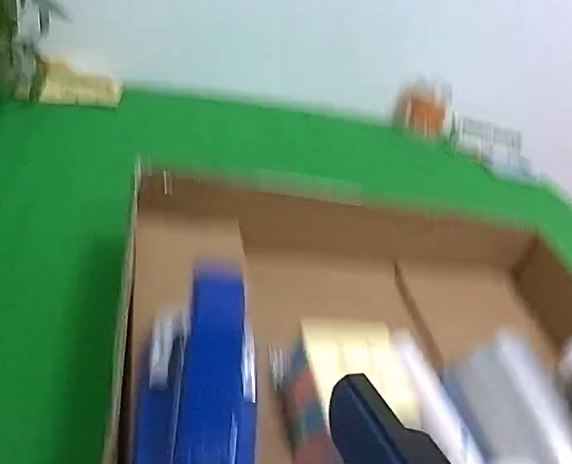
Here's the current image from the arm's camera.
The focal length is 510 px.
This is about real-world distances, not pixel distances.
Euclidean the spot at pixel (235,200)–the spot at pixel (427,17): 710 millimetres.
Euclidean the spot at pixel (352,133)–the spot at pixel (340,127): 29 millimetres.
Euclidean the spot at pixel (227,26)–the spot at pixel (53,22): 298 millimetres.
